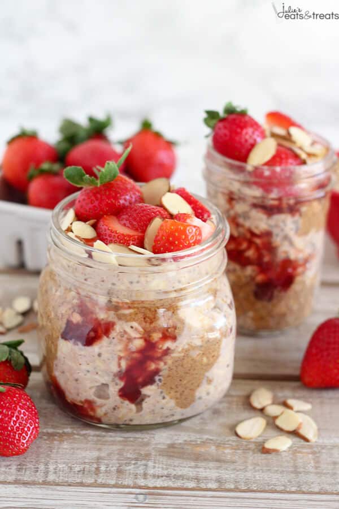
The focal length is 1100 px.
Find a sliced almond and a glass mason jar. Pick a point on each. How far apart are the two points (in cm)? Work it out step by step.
Sliced almond: at (151, 232), depth ≈ 52.3 cm
Glass mason jar: at (137, 330), depth ≈ 52.1 cm
Offset in the image plane ≈ 4.7 cm
Depth offset = 52.3 - 52.1 = 0.2 cm
Distance = √(offset in the image plane² + depth offset²) = √(4.7² + 0.2²) = 4.7 cm
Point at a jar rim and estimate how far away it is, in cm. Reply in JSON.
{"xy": [153, 258], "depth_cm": 51.1}
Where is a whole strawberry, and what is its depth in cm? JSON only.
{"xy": [103, 190], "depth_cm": 54.2}
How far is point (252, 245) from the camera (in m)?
0.617
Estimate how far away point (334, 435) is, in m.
0.556
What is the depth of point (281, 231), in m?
0.611
